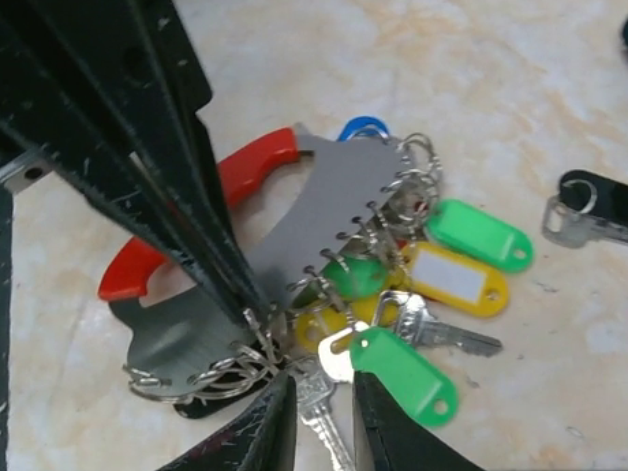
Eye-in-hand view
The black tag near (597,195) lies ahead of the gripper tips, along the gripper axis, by 11.1 centimetres.
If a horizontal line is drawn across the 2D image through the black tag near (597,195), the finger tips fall below it.
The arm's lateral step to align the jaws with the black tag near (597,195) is 11.8 centimetres to the right.
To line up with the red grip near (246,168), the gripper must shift left.
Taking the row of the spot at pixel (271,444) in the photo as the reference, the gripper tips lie above it.
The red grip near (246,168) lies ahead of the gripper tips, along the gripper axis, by 12.8 centimetres.
